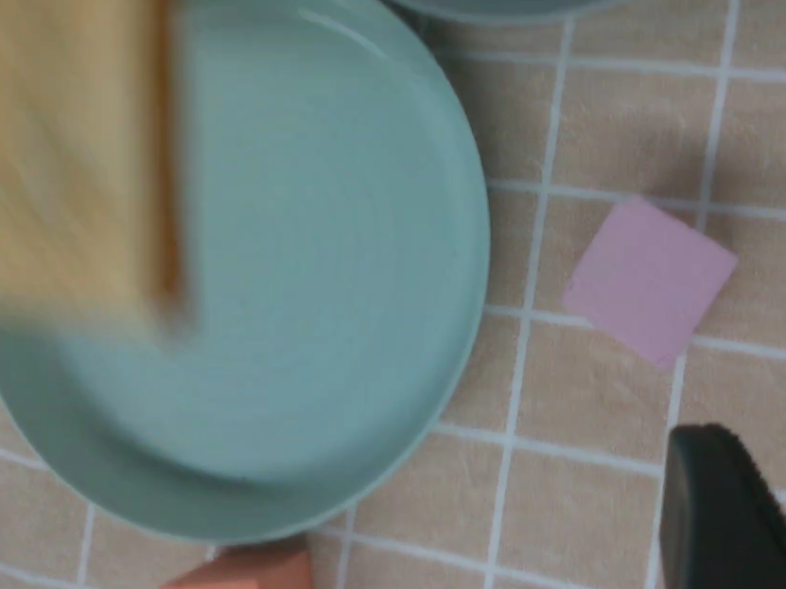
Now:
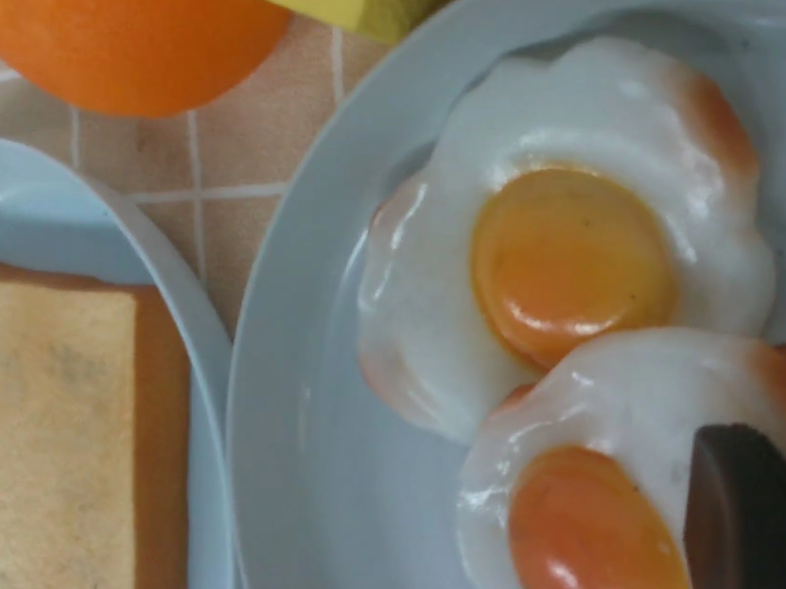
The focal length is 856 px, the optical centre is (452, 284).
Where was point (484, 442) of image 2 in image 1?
out of view
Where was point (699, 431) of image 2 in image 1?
moved
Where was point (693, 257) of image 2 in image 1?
out of view
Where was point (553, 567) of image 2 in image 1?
out of view
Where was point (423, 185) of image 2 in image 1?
out of view
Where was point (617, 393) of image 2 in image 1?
out of view
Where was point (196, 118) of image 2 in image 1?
out of view
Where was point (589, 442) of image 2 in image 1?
out of view
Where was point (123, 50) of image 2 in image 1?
out of view
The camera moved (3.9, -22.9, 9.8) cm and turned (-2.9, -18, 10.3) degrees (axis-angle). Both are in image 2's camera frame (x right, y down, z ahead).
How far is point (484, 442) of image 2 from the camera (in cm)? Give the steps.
In image 1: out of view, so can't triangulate
Depth ~ 13.8 cm
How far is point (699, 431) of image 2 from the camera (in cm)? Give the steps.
In image 1: it moved, so can't triangulate
Depth ~ 10.9 cm
